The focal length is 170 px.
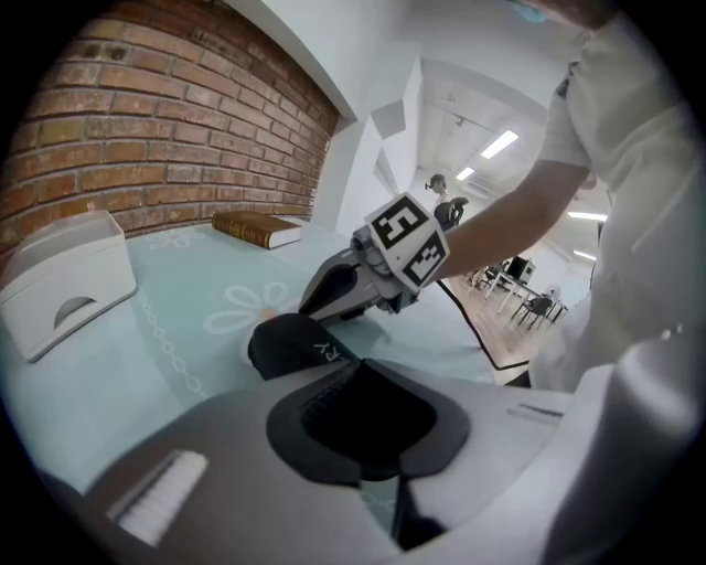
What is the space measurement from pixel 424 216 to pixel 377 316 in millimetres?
184

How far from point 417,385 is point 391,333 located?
0.184 m

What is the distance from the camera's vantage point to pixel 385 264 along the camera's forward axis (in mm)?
185

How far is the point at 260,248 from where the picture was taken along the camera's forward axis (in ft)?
1.209

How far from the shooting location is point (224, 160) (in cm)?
39.1

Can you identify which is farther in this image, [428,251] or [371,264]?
[371,264]

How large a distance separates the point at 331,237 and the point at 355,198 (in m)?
0.619

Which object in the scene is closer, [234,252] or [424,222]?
[424,222]

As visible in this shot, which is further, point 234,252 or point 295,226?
point 295,226

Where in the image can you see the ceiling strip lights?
(499,142)

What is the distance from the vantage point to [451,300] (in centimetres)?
45.7

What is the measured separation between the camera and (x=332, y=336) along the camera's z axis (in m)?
0.138

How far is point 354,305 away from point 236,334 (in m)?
0.140

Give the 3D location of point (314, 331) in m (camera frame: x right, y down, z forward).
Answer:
(-0.035, 0.043, 0.136)

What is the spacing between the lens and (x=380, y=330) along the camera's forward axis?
0.826ft

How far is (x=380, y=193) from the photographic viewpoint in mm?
2541

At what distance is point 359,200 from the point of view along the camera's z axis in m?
1.173

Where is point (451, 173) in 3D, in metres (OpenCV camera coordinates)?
(2.996, -3.353, 4.222)
